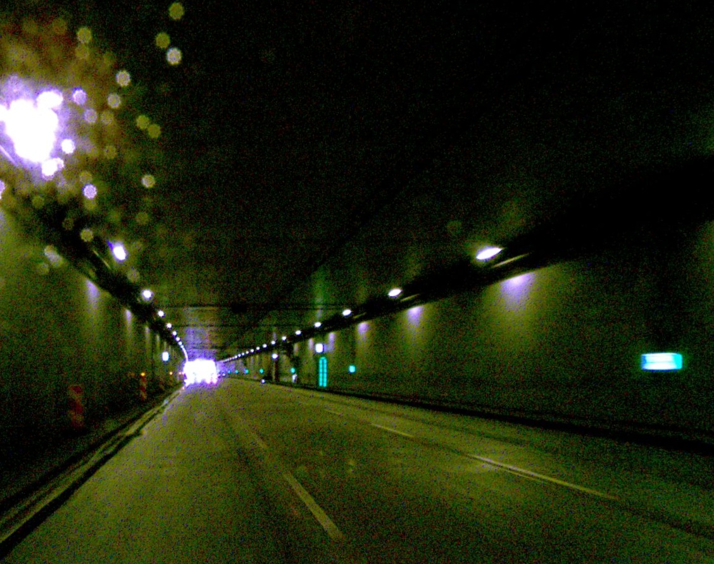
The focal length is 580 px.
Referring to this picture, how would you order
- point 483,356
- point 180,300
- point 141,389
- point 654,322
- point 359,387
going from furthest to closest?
point 359,387
point 180,300
point 141,389
point 483,356
point 654,322

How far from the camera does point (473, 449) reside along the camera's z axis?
34.6 feet

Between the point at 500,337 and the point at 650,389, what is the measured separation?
6328mm

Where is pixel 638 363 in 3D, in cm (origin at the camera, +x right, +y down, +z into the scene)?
(582, 188, 1426)

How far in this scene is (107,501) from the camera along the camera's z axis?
664 centimetres

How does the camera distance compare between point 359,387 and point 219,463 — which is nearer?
point 219,463

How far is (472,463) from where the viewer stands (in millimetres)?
9118

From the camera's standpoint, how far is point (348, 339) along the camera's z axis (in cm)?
3900

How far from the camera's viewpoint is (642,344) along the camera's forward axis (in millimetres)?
14165

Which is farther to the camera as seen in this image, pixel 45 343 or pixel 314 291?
pixel 314 291

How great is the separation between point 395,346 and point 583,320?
14.3 meters

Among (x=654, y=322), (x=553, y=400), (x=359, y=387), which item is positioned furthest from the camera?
(x=359, y=387)

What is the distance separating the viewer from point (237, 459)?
32.0ft

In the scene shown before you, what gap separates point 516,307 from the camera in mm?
19126

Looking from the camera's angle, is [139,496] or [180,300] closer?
[139,496]

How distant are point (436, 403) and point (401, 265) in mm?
5112

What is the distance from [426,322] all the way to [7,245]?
1938cm

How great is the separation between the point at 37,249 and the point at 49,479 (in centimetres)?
492

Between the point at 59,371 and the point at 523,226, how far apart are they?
12.5 meters

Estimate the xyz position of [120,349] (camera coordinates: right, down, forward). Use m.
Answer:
(-8.80, 2.36, 20.32)

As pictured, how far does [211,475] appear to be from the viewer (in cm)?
836

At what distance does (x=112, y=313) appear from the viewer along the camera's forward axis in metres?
18.6

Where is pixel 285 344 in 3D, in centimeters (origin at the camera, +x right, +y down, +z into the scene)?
(-789, 664, 6341)
